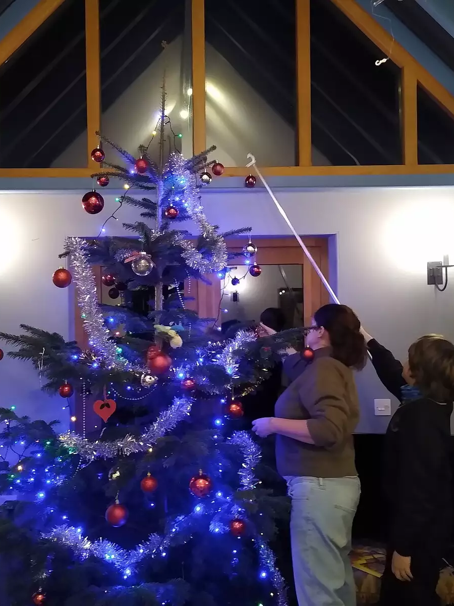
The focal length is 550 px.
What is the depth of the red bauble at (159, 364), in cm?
193.1
